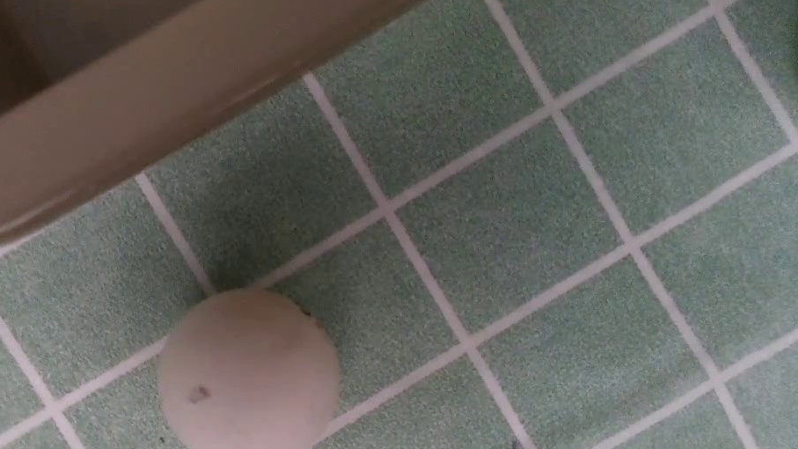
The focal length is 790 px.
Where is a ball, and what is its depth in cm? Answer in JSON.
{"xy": [250, 376], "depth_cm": 15.5}
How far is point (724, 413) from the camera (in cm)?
19.6
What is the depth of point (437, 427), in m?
0.194
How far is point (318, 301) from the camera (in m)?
0.192
